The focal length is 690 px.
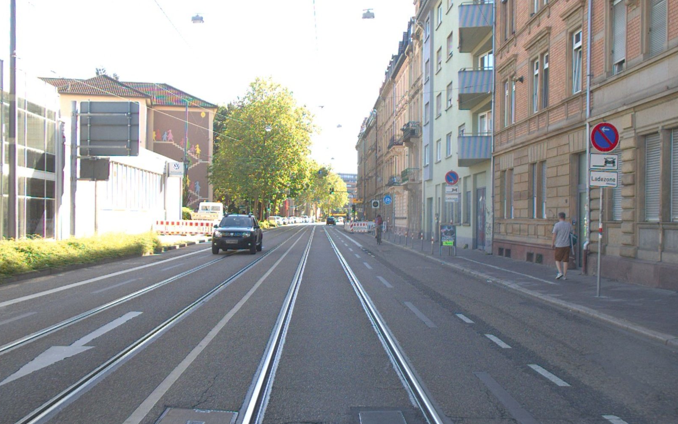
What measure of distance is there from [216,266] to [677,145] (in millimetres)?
12681

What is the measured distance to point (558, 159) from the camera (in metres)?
22.0

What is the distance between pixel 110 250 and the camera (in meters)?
23.8

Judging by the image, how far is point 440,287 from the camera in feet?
51.6

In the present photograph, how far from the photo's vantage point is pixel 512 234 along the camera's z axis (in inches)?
1064

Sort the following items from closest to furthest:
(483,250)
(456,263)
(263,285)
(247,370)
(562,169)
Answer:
(247,370) → (263,285) → (562,169) → (456,263) → (483,250)

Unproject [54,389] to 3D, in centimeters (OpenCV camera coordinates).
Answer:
(-247, 147, 595)

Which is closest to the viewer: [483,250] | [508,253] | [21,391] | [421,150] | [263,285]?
[21,391]

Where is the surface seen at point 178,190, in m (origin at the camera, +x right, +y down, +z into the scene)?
(-14.18, -1.78, 60.38)

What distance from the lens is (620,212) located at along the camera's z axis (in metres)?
18.0

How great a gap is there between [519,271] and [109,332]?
46.5 feet

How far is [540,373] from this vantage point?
7.03 meters

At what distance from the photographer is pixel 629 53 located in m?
17.1

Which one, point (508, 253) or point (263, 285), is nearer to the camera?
point (263, 285)

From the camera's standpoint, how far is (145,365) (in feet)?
22.5

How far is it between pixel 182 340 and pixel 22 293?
6384mm

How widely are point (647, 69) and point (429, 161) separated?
2978 cm

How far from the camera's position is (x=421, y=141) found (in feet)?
168

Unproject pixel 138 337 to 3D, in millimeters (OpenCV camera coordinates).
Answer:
(-2481, 1473, 8462)

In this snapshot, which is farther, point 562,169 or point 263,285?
point 562,169

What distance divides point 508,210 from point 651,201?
11397 mm

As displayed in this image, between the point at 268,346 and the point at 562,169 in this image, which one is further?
the point at 562,169

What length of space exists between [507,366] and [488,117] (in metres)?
27.1
